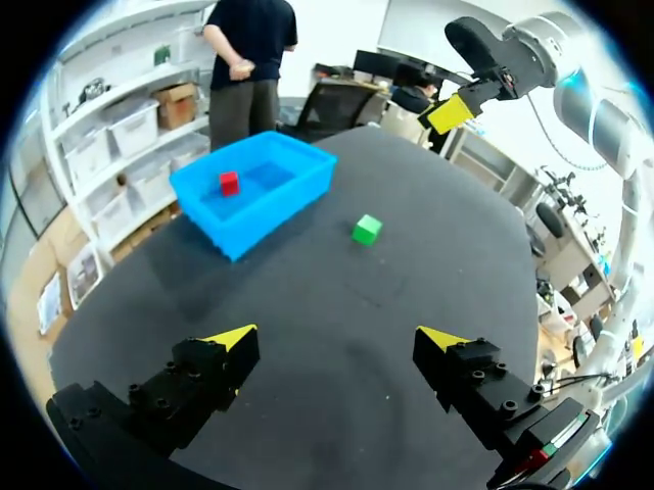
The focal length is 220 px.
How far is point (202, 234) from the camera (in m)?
0.274
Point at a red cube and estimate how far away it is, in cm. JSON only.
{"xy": [230, 178], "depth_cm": 31.4}
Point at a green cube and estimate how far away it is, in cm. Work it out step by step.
Pixel: (369, 227)
Edge pixels: (361, 242), (373, 217)
Apparent span = √((373 - 361)² + (242 - 217)²) = 28 px
Actual span ≈ 4.1 cm
Distance = focal length × actual span / apparent span = 220 × 4.1 / 28 = 32.2 cm
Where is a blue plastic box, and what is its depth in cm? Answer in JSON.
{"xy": [284, 173], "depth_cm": 39.7}
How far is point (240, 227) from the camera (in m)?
0.234
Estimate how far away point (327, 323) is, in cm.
23.3
